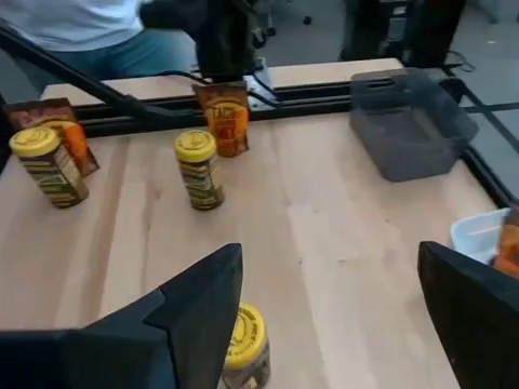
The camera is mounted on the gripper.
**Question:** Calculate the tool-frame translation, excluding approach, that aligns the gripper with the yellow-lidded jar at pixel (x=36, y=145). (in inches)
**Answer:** Left 12.6 inches, then down 1.3 inches.

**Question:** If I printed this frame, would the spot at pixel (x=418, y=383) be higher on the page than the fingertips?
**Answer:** No.

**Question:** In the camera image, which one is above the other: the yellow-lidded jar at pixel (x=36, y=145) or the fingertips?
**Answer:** The yellow-lidded jar at pixel (x=36, y=145).

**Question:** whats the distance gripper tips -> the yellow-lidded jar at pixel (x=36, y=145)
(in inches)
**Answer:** Approx. 17.7 inches.

